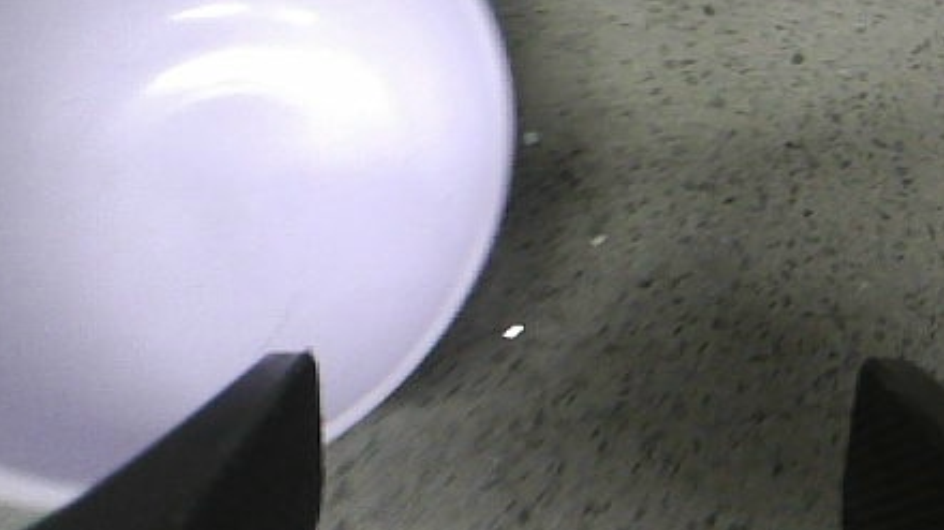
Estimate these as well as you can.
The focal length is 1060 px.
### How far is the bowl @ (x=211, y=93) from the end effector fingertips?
Right now, the bowl @ (x=211, y=93) is 17.5 centimetres from the gripper tips.

